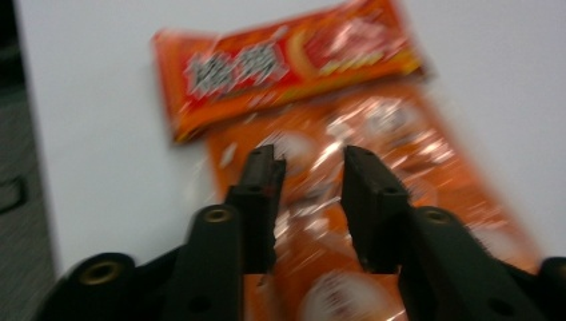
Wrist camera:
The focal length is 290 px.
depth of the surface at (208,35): 23.8 centimetres
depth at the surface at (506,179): 17.2 centimetres
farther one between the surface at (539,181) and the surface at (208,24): The surface at (208,24)
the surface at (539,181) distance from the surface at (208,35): 25.2 centimetres
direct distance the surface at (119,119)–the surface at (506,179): 24.7 centimetres
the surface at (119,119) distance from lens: 19.3 centimetres
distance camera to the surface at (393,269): 8.0 centimetres
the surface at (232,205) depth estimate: 7.8 centimetres
